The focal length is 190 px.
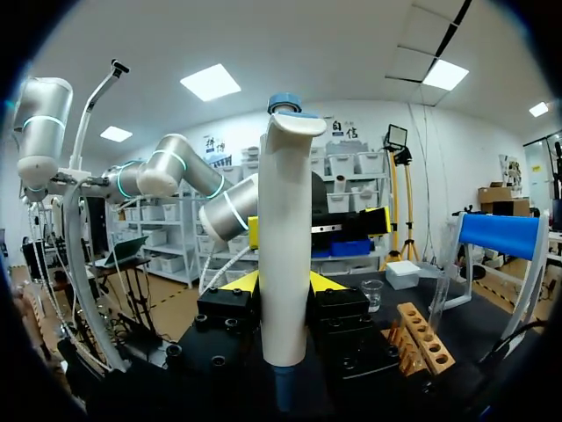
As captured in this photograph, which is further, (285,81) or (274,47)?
(285,81)

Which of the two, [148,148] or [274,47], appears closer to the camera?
[274,47]

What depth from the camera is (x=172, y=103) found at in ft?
6.662

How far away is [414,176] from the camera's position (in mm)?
2128

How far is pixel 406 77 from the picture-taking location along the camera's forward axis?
5.160ft

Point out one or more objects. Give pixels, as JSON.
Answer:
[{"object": "small clear beaker", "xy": [372, 295]}, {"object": "rack", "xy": [421, 334]}, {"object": "pipette", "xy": [286, 255]}]

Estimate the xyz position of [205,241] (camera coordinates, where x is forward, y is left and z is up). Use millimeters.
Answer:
(2136, 996, -445)

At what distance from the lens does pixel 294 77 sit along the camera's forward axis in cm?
189.0

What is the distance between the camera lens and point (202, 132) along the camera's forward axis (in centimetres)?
281.2

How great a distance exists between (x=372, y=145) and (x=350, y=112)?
59.1 cm

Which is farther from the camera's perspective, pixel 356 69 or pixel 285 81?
pixel 285 81

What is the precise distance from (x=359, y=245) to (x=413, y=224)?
42.91 inches

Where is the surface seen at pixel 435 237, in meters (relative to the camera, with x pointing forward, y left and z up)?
(2.037, -2.214, -0.474)

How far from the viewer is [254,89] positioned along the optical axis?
6.849ft

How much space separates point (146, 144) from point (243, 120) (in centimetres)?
251.5

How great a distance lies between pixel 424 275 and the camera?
51.1 centimetres

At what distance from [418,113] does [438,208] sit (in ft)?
4.962

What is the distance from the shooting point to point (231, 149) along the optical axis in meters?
2.688
